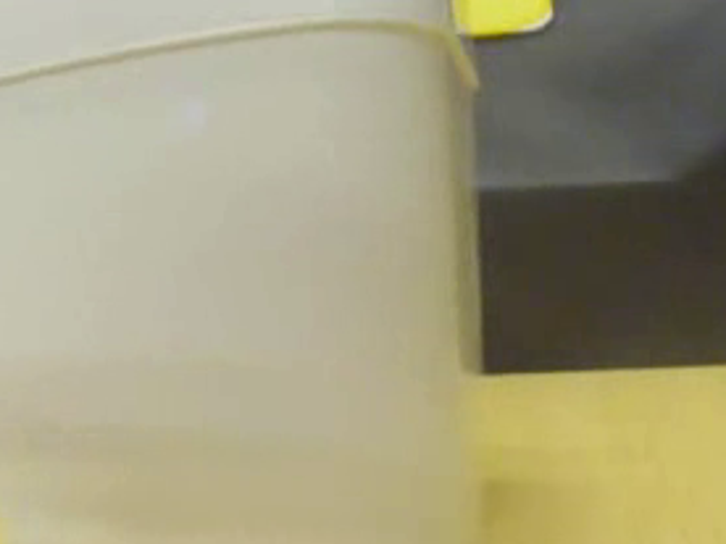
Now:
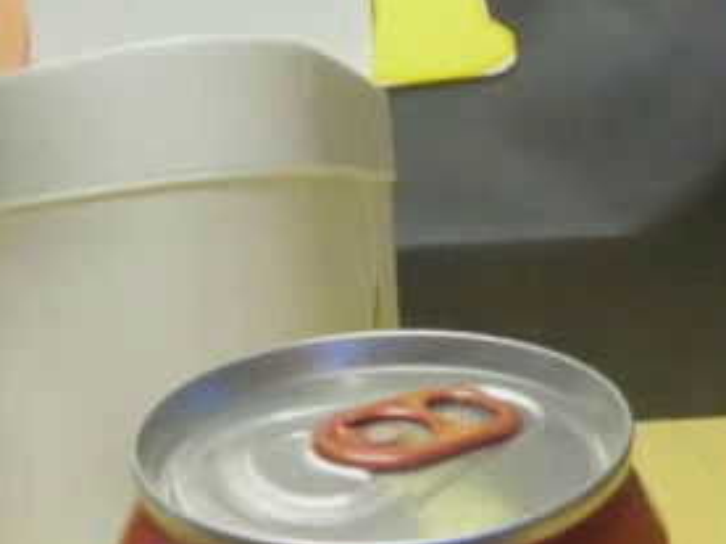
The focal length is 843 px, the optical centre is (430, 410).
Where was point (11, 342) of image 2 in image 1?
[138, 185]
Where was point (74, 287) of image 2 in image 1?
[212, 128]
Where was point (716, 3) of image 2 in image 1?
out of view
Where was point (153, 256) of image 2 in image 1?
[295, 99]
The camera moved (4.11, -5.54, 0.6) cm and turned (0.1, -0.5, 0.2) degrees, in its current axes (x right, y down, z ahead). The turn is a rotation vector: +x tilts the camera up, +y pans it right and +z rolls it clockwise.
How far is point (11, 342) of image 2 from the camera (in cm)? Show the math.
In image 1: (138, 185)
Lens distortion: too large to triangulate
Depth by eye ≈ 24.0 cm
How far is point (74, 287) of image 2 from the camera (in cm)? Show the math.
In image 1: (212, 128)
Lens distortion: too large to triangulate
Depth by eye ≈ 23.4 cm
